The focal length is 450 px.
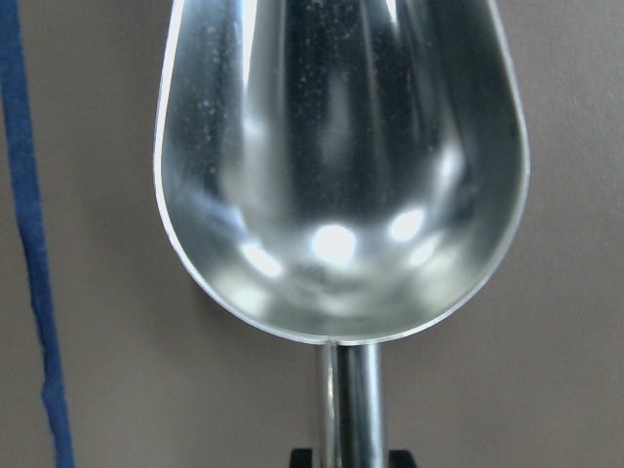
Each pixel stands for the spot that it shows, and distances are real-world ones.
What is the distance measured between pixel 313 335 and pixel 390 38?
99 millimetres

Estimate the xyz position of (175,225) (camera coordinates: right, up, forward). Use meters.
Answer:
(-0.041, 0.002, 0.135)

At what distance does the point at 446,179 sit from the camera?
0.154 metres

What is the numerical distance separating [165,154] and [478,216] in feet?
0.342

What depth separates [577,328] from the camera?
16.9 cm

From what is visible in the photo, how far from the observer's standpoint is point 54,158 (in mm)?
160

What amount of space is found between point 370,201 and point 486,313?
0.206ft

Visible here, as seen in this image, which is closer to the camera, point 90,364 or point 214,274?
point 214,274

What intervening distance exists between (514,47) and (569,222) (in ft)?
0.216

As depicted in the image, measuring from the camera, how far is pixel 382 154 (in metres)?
0.152

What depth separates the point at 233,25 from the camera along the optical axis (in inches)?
5.68

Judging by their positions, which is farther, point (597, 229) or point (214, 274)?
point (597, 229)

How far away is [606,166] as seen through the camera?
16.2cm

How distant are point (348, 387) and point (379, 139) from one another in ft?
0.266

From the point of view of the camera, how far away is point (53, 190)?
0.161m

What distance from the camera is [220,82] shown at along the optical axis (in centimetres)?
14.6

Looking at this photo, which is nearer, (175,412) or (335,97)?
(335,97)

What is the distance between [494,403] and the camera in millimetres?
173

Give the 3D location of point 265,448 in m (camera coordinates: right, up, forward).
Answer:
(-0.018, -0.083, 0.174)

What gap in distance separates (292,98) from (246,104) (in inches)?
0.60

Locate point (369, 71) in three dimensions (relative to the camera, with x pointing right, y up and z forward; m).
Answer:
(0.019, 0.054, 0.150)
